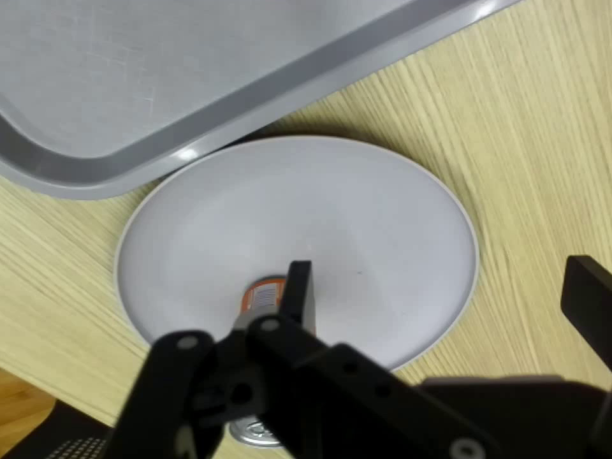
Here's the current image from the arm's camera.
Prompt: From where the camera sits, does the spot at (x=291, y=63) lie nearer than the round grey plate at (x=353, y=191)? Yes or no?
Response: Yes

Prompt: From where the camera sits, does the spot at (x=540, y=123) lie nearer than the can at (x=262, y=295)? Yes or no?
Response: Yes

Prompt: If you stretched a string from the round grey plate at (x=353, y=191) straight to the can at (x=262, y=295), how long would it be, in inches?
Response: ~3.9 inches

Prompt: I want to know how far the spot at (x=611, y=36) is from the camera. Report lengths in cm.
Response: ~25.7 centimetres

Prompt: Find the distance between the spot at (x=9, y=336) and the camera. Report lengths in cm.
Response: ~38.6 centimetres

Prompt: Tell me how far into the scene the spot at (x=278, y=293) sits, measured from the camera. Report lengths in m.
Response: ~0.339 metres

